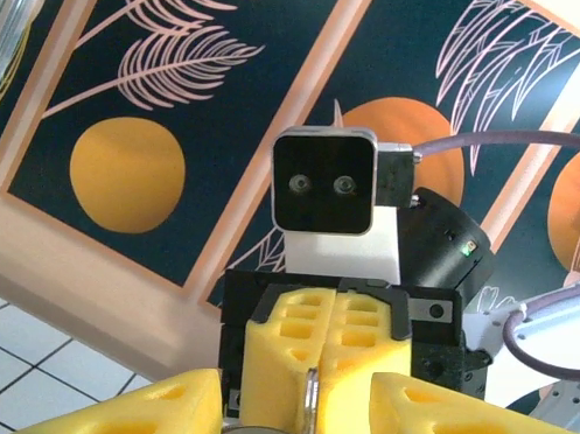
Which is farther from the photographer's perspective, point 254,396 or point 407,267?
point 407,267

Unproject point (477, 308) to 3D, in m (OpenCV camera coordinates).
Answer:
(0.292, 0.142, 0.713)

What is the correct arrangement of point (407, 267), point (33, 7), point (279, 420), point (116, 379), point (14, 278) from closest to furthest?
point (279, 420) < point (407, 267) < point (116, 379) < point (33, 7) < point (14, 278)

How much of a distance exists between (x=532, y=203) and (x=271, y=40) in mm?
459

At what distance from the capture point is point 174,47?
0.68 metres

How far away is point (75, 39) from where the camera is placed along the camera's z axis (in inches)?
26.79

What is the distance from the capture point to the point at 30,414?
473 mm

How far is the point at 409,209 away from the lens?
0.27 meters

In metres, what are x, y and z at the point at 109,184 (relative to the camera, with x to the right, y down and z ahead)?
(-0.277, -0.049, 0.704)

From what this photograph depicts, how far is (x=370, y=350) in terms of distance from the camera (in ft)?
0.42

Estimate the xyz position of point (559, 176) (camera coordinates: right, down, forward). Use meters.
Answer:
(0.403, -0.060, 0.687)

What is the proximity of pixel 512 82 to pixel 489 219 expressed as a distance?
0.668ft

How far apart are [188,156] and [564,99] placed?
0.56 m

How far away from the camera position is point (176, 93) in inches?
27.08

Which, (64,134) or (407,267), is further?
(64,134)

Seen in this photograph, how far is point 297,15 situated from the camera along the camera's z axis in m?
0.67

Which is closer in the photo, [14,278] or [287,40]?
[287,40]

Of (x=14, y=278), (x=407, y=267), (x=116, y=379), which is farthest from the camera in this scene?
(x=14, y=278)

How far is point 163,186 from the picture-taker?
70.3cm

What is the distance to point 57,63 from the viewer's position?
68.5 cm

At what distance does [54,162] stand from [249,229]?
0.32 metres

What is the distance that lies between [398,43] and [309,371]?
644 millimetres

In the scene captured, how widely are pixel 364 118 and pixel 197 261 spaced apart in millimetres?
333
